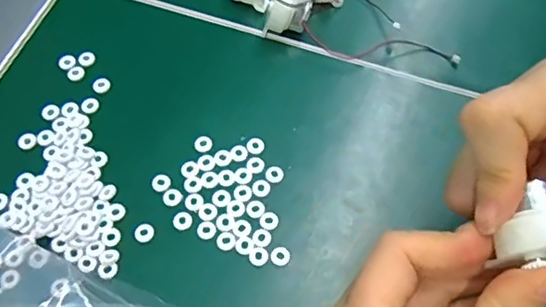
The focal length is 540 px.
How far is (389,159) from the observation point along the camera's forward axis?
1.095 ft

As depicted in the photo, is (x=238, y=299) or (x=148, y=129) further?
(x=148, y=129)

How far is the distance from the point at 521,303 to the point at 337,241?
0.439 ft

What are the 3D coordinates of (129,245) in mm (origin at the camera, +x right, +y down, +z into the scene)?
(-82, 52, 304)

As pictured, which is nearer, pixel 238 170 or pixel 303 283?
pixel 303 283

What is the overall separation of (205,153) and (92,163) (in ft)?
0.23

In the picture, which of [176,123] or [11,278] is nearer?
[11,278]

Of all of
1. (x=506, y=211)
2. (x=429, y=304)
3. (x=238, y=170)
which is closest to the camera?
(x=506, y=211)

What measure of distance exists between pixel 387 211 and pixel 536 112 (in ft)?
0.48

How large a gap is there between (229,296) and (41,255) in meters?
0.11

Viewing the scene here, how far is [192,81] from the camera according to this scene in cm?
35.6

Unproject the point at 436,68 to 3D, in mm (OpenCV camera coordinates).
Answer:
(110, -57, 360)

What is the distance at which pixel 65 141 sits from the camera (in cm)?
33.0

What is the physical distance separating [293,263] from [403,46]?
168mm

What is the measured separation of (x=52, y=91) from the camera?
13.81 inches

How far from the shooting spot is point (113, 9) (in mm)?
381

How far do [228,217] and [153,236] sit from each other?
0.04 m

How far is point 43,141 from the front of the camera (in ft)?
1.09

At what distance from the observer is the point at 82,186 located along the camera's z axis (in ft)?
1.03

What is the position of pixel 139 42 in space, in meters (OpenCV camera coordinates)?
(-0.092, -0.077, 0.370)

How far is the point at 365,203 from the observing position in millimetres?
320

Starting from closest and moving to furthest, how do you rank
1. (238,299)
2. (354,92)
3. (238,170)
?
(238,299) → (238,170) → (354,92)

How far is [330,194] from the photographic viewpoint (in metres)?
0.32
